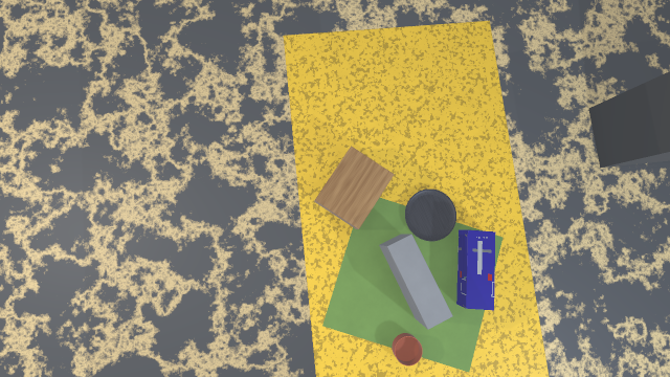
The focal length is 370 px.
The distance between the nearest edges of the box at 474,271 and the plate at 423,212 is 0.7 in.
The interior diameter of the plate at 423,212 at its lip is 5.3 in.
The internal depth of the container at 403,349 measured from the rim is 1.1 in.
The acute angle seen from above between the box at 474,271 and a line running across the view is 86 degrees.
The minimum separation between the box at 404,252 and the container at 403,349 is 1.5 in.
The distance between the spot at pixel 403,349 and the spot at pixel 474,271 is 10.3 in.
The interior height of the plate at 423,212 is 0.3 in.
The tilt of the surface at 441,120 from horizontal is 0 degrees.
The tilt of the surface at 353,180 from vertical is 90 degrees.
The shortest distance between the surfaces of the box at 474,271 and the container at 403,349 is 5.3 in.
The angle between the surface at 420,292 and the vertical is 90 degrees.
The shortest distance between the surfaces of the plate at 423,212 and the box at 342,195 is 2.9 in.
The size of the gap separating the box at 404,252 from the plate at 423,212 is 0.9 in.
